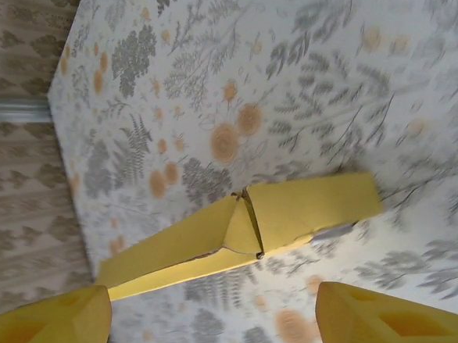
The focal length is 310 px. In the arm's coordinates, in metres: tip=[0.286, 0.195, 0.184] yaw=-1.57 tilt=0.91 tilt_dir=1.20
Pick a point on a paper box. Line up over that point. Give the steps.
Paper box: pixel (269, 219)
Spot straight below the gripper: (409, 209)
Error right in the picture: about -0.020 m
Error up in the picture: about 0.013 m (measured parallel to the ground, though from here the point appears below the landing spot)
Picture right, in the arm's axes = (cos(yaw), sin(yaw)) = (cos(-1.57), sin(-1.57)) = (0.001, -1.000)
Picture up, in the arm's axes = (-sin(yaw), cos(yaw)) = (1.000, 0.001)
Move = error right * picture right + error up * picture up = -0.020 * (0.001, -1.000) + 0.013 * (1.000, 0.001) = (0.013, 0.020) m
New position = tip + move = (0.286, 0.195) + (0.013, 0.020) = (0.299, 0.215) m
Distance to move = sqrt(0.013^2 + 0.020^2) = 0.024 m
Lined up before moving (within 0.02 m)? 0.024 >= 0.02, so no
